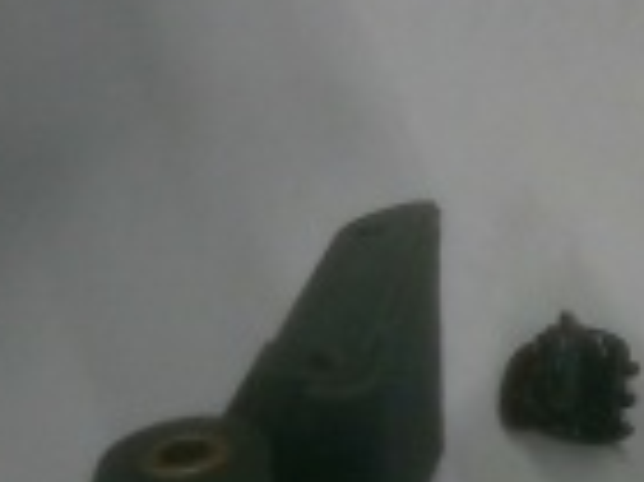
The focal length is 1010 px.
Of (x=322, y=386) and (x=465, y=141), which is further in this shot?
(x=465, y=141)

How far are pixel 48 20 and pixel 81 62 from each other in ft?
0.040

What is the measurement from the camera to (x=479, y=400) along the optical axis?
4.80 inches

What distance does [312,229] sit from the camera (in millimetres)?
141

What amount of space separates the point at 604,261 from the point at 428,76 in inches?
1.62

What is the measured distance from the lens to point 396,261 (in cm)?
8.5

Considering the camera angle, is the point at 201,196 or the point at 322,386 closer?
the point at 322,386

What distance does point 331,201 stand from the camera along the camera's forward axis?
0.468 feet

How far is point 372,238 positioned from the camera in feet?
0.299

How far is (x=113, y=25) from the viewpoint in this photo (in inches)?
6.76

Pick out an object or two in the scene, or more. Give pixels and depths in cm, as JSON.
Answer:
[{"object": "small black gear", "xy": [572, 377], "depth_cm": 11.6}]

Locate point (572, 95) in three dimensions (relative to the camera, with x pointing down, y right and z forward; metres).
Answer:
(-0.021, 0.036, 0.141)

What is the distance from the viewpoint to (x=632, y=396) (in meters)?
0.115

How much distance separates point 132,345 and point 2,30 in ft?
0.217

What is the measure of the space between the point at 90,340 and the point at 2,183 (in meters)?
0.033

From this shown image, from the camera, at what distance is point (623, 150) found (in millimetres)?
134

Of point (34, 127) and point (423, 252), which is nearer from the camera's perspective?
point (423, 252)

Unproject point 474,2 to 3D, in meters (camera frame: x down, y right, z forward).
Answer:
(-0.037, 0.024, 0.154)
